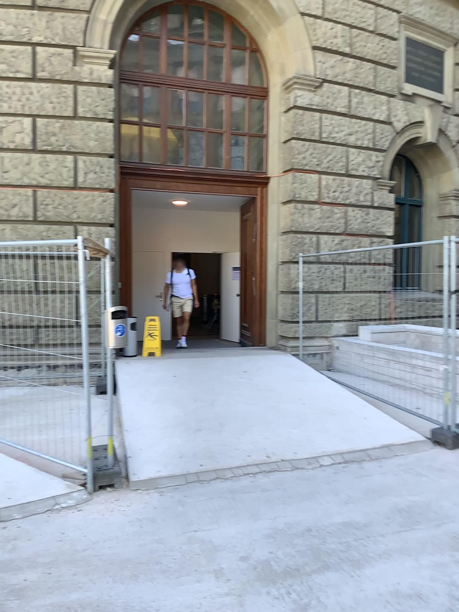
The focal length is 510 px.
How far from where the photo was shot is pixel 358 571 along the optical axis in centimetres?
283

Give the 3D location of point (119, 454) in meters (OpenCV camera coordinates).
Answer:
(-0.97, 1.38, 4.53)

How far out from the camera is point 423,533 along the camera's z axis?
3.22 metres

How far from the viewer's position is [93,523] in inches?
135

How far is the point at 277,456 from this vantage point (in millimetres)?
4500

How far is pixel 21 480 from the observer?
4.00 meters

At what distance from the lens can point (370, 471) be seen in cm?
430

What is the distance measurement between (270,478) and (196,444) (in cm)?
85

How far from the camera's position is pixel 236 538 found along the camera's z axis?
10.5ft

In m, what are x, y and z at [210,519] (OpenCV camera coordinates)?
(-0.12, 1.50, 3.47)

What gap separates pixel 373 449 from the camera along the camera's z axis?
185 inches

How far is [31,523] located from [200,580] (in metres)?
1.35

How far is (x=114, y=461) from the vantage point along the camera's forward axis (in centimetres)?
412

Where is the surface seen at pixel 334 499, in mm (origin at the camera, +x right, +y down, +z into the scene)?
(780, 1472, 3736)
